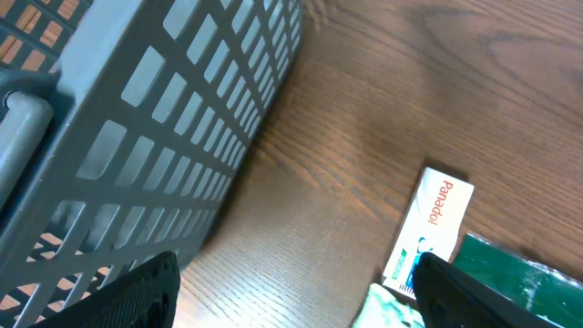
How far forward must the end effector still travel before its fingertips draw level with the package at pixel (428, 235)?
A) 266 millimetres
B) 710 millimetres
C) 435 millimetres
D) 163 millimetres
D

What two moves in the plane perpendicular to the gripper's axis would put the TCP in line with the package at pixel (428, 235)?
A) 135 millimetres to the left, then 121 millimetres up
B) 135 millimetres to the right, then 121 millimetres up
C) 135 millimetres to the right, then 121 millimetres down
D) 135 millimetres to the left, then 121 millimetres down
C

